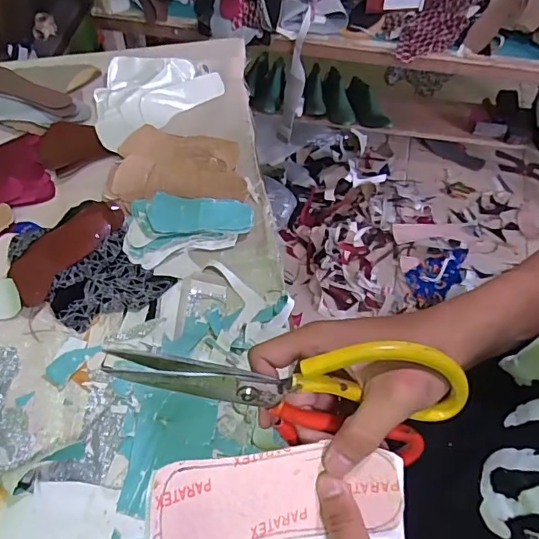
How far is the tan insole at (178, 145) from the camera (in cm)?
81.2
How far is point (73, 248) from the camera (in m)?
0.723
